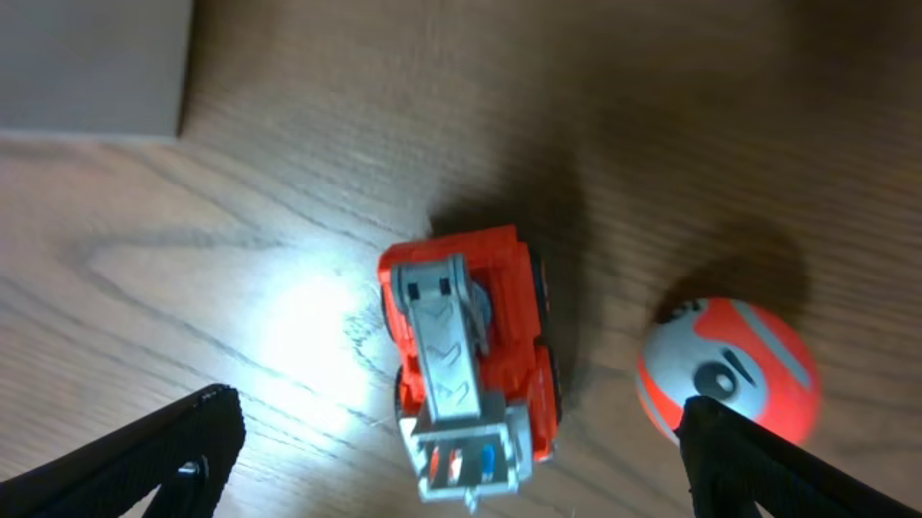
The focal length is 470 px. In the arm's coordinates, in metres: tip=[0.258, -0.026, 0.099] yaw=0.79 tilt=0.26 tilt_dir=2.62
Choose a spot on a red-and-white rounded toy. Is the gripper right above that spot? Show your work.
Red-and-white rounded toy: pixel (725, 353)
Going straight down, the gripper lands at: (463, 373)
Offset right in the image ≈ 0.081 m
Offset up in the image ≈ -0.005 m, ignoring height (the point only appears above the landing spot because of the viewpoint)
Image right, in the arm's axes = (cos(yaw), sin(yaw)) = (cos(0.79), sin(0.79)) = (0.704, 0.710)
Image up, in the arm's axes = (-sin(yaw), cos(yaw)) = (-0.710, 0.704)
Move = offset right * image right + offset up * image up = 0.081 * (0.704, 0.710) + (-0.005) * (-0.710, 0.704) = (0.061, 0.054) m
Goal = tip + move = (0.258, -0.026) + (0.061, 0.054) = (0.319, 0.028) m
Length of the move = sqrt(0.061^2 + 0.054^2) = 0.081 m
Lined up (within 0.02 m)? 0.081 >= 0.02, so no
